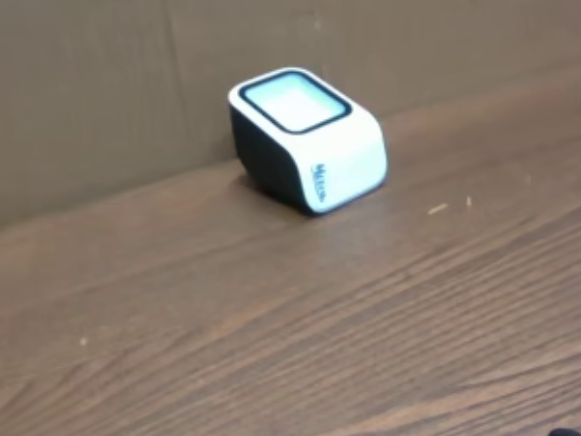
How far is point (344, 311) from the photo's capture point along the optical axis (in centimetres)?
41.1

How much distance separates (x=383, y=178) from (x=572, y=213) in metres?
0.145

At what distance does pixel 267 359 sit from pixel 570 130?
1.309 ft

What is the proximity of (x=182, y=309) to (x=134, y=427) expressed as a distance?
109 millimetres

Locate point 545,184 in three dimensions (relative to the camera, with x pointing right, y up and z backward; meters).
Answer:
(0.198, 0.026, -0.532)

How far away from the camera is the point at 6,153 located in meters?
0.574

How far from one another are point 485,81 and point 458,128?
0.124 m

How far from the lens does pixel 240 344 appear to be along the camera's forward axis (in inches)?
15.43

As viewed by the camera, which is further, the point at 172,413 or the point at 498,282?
the point at 498,282

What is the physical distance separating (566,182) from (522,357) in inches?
8.69

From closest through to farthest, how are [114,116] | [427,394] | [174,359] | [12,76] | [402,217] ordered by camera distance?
[427,394], [174,359], [402,217], [12,76], [114,116]

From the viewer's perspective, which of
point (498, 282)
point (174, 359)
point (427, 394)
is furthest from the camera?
point (498, 282)

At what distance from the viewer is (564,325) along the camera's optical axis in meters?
0.381

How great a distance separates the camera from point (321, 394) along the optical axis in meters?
0.347

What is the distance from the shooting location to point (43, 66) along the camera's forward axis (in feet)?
1.822

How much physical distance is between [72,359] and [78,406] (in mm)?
47

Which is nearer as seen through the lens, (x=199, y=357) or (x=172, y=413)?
(x=172, y=413)

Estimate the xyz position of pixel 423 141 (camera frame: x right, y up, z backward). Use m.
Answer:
(0.125, 0.073, -0.637)

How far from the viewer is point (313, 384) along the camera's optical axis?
35.4 centimetres

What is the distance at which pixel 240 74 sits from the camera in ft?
2.071

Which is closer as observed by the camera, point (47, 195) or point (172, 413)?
point (172, 413)

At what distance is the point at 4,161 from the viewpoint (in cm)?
57.6

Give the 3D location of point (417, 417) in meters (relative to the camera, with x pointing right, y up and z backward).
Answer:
(0.063, -0.102, -0.327)
